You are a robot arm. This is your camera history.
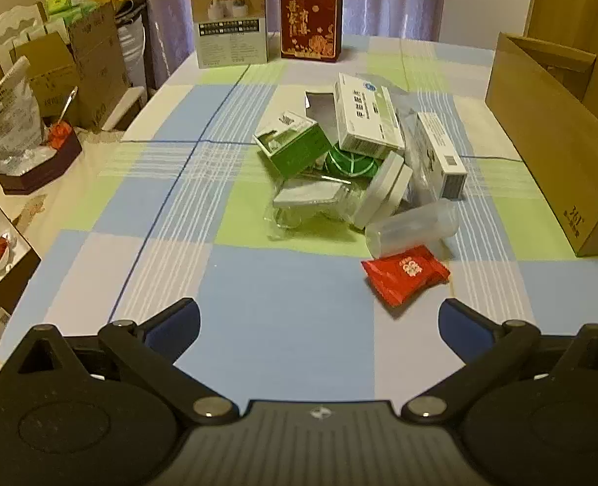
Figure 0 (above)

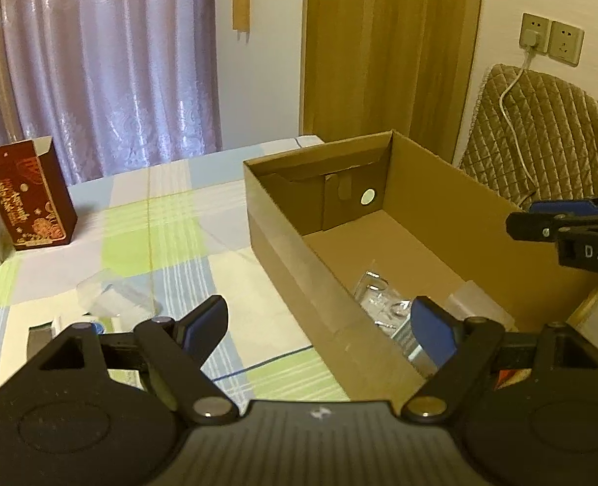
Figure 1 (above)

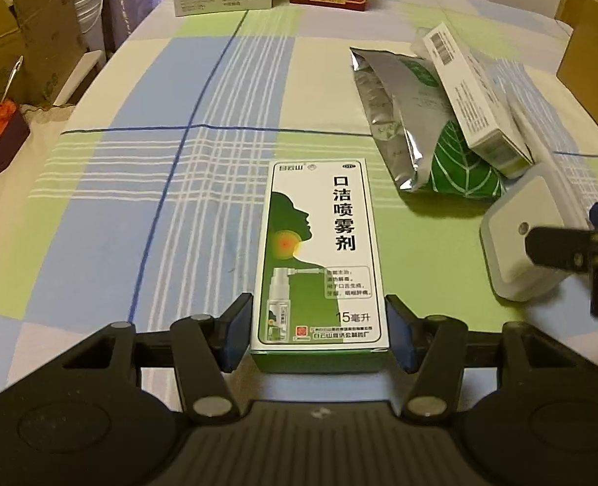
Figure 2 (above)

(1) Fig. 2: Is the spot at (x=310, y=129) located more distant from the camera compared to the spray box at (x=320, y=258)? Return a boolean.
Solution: true
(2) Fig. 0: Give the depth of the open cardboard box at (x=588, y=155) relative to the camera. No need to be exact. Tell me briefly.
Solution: It's roughly 11 inches from the lens.
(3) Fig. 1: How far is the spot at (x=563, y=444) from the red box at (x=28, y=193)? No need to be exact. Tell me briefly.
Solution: 22 inches or so.
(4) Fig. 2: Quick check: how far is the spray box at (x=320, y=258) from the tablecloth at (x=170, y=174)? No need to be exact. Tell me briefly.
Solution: The distance is about 6 inches.
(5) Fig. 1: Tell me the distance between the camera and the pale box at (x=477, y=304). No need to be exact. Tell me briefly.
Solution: The pale box at (x=477, y=304) sits about 14 inches away.
